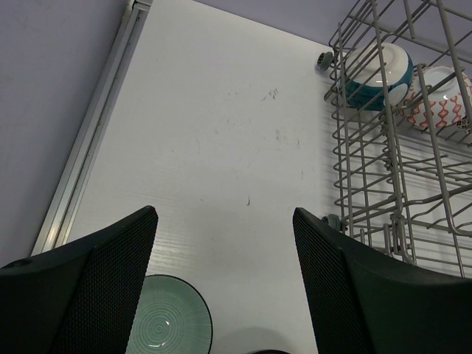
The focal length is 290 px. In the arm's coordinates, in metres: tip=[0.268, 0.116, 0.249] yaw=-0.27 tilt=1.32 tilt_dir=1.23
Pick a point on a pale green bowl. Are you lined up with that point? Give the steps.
Pale green bowl: pixel (172, 324)
Spot straight below the gripper: (179, 270)
Error right in the picture: about -0.004 m
Error up in the picture: about -0.059 m
Picture right, in the arm's axes = (cos(yaw), sin(yaw)) = (cos(-0.27), sin(-0.27)) = (0.964, -0.267)
Picture up, in the arm's axes = (-sin(yaw), cos(yaw)) = (0.267, 0.964)
Move = error right * picture right + error up * picture up = -0.004 * (0.964, -0.267) + (-0.059) * (0.267, 0.964) = (-0.020, -0.056) m
New position = tip + move = (0.268, 0.116) + (-0.020, -0.056) = (0.248, 0.060) m
Distance to move = sqrt((-0.020)^2 + (-0.056)^2) = 0.059 m
Lined up (within 0.02 m)? 0.059 >= 0.02, so no
